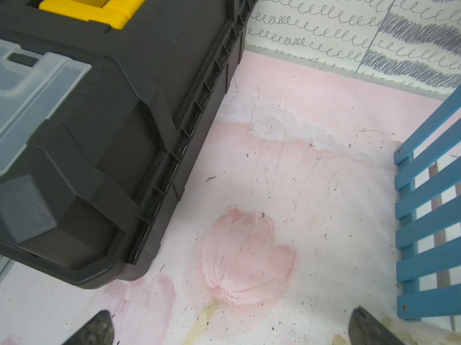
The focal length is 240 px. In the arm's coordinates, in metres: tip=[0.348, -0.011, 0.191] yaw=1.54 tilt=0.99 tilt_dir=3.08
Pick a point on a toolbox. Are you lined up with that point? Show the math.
Toolbox: at (61, 85)
Spot straight below the gripper: (225, 330)
Gap right in the image ≈ -0.101 m
Gap up in the image ≈ 0.116 m
Image right, in the arm's axes = (cos(yaw), sin(yaw)) = (cos(1.54), sin(1.54)) = (0.031, 1.000)
Image up, in the arm's axes = (-sin(yaw), cos(yaw)) = (-1.000, 0.031)
Move = gap right · image right + gap up · image up = -0.101 · (0.031, 1.000) + 0.116 · (-1.000, 0.031) = (-0.119, -0.097) m
New position = tip + move = (0.348, -0.011) + (-0.119, -0.097) = (0.229, -0.108) m
Length of the move = √((-0.119)² + (-0.097)²) = 0.154 m
Lined up (within 0.02 m)? 0.154 ≥ 0.02, so no
